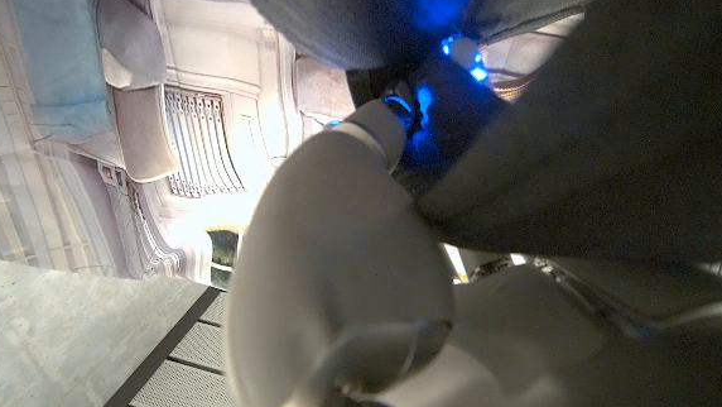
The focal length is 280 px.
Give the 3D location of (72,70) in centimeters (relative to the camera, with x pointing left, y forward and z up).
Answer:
(55.0, 56.0, 23.2)

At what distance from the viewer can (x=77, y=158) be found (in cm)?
64.6

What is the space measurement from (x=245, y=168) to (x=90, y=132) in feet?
1.27

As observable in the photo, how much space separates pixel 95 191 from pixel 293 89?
1.996ft

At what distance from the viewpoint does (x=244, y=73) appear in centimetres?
40.5

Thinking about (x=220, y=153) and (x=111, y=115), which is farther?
(x=111, y=115)

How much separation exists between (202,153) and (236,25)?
0.653ft

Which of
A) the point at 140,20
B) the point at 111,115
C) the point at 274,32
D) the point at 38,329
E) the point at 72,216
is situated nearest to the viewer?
the point at 274,32

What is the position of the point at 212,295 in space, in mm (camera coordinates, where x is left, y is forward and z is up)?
(811, 1543, -464)

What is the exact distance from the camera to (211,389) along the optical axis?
1155 mm

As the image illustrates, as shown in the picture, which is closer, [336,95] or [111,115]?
[336,95]

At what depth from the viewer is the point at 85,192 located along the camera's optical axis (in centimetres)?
68.6

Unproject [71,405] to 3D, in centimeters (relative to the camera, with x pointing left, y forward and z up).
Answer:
(99.0, 96.7, -63.6)

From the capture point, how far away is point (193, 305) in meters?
1.49

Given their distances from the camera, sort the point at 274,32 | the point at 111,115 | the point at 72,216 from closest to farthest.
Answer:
the point at 274,32
the point at 111,115
the point at 72,216

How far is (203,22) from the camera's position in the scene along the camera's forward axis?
15.21 inches

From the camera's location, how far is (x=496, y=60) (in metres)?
0.38

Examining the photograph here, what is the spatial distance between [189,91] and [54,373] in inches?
42.41

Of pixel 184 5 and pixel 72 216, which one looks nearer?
pixel 184 5

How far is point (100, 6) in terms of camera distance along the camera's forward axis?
47.4cm

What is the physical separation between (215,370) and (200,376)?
2.28 inches

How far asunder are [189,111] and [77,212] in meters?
0.55

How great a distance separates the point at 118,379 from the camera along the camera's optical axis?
1127 millimetres
